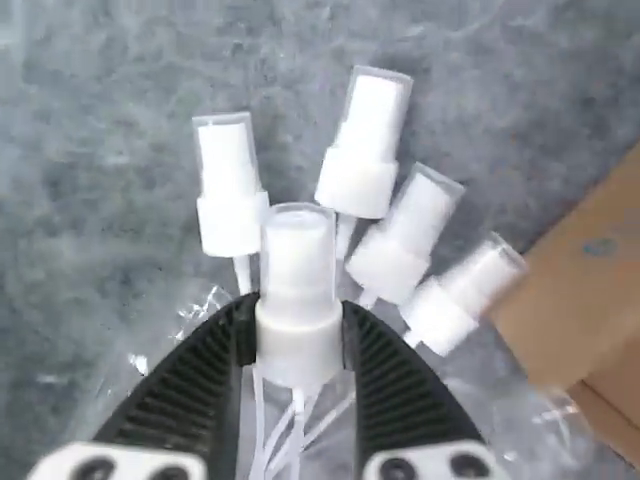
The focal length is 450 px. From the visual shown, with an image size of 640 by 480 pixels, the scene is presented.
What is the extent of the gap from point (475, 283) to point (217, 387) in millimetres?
102

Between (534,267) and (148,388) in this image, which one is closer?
(148,388)

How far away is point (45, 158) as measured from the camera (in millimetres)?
170

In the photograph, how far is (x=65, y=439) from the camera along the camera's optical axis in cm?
20.9

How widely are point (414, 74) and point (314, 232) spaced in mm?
75

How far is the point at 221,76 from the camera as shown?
160 mm

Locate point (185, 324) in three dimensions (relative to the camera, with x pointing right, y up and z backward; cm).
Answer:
(-6.0, -3.5, -19.1)

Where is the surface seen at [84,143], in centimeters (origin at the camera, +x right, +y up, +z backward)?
(-9.0, 3.6, -16.7)

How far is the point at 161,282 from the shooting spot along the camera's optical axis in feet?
0.605

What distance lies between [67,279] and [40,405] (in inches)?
2.67

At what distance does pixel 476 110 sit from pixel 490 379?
0.357 ft

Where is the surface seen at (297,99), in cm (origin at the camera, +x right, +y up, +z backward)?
(-1.1, 5.1, -16.2)

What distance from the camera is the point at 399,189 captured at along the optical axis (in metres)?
0.172

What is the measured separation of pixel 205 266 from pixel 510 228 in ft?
0.395

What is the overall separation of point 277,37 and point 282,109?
0.024m

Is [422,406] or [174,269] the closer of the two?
[422,406]

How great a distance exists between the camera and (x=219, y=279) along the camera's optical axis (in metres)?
0.183

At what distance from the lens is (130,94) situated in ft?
0.534

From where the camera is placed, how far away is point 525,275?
0.166 m

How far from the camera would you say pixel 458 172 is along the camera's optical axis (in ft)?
0.550
